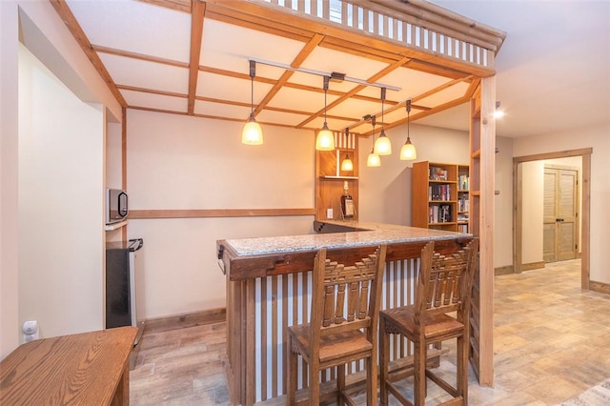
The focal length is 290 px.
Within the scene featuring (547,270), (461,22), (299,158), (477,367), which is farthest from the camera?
(547,270)

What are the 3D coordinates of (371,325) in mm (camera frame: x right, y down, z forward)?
(368, 680, 1591)

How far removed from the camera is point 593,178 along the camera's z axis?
4.44 meters

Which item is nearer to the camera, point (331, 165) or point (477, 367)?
point (477, 367)

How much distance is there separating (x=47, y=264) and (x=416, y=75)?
10.6 ft

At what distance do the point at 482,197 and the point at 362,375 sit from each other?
1636mm

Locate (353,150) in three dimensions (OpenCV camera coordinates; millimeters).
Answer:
(720, -792, 4289)

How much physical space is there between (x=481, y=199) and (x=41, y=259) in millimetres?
3387

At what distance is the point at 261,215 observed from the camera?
3773 mm

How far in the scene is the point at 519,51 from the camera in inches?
90.5

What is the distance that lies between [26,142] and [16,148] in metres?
1.42

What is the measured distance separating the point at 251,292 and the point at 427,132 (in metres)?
4.19

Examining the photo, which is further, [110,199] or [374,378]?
[110,199]

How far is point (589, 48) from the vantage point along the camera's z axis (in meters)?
2.26

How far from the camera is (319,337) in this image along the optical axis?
1.46 meters

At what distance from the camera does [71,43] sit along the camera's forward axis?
1755 millimetres

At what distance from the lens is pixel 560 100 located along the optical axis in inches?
135

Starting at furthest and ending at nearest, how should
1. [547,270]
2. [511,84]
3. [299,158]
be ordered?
[547,270] → [299,158] → [511,84]

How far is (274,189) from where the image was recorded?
12.7ft

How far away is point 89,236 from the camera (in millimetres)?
2295

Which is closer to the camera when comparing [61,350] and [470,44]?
[61,350]

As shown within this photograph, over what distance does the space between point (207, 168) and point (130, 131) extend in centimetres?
89

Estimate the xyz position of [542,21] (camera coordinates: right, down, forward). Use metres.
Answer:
(1.58, -1.21, 1.91)
